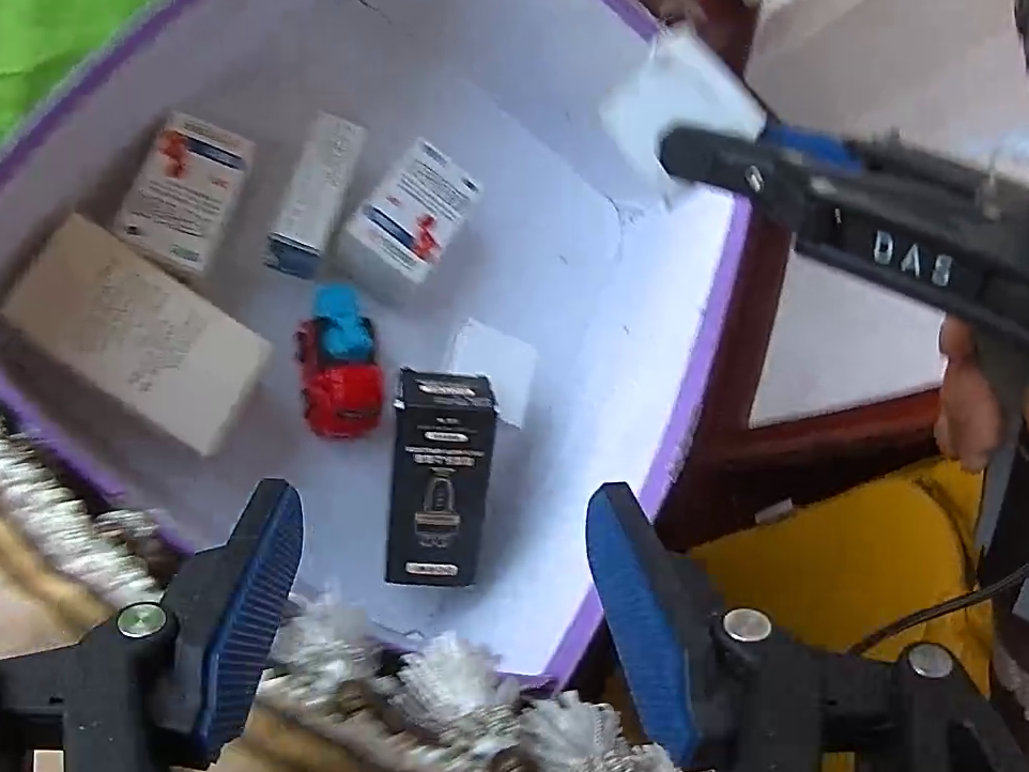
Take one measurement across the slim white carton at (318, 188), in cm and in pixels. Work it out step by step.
Actual size ≈ 7.9 cm
Endpoints: (288, 274), (343, 119)
Apparent size = √((343 − 288)² + (274 − 119)²) = 164 px
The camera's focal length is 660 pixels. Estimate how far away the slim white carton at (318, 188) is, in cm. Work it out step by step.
Depth = focal length × actual size ÷ apparent size = 660 × 7.9 ÷ 164 = 31.8 cm
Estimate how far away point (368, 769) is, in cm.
10.2
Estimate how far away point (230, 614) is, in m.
0.079
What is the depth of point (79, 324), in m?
0.214
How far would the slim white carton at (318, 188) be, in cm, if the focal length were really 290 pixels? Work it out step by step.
Depth = focal length × actual size ÷ apparent size = 290 × 7.9 ÷ 164 = 14.0 cm
